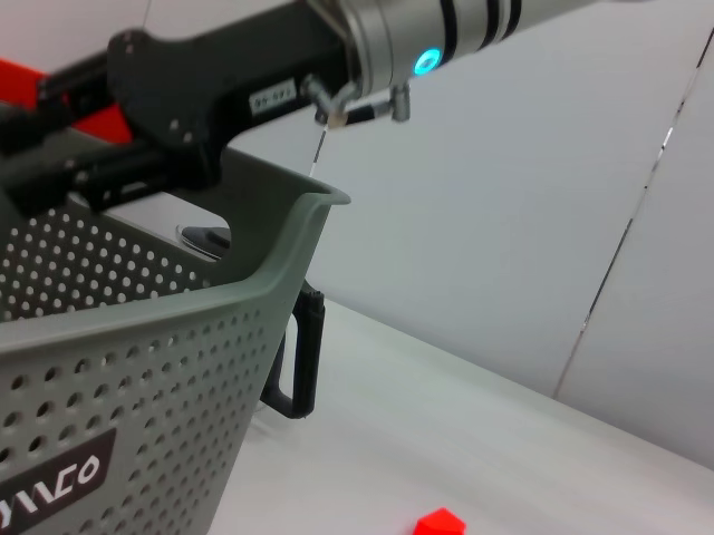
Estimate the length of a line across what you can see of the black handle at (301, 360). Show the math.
Real size ≈ 8.5 cm
Endpoints: (282, 414), (324, 301)
Size in pixels = √((324 − 282)² + (414 − 301)²) = 121 px
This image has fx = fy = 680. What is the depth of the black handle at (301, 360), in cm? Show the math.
Distance = focal length × real size / size in pixels = 680 × 8.5 / 121 = 47.8 cm
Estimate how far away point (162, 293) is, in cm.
38.5
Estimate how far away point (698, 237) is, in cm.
75.7
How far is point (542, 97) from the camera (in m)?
0.792
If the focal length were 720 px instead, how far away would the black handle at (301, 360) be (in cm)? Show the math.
Distance = focal length × real size / size in pixels = 720 × 8.5 / 121 = 50.6 cm
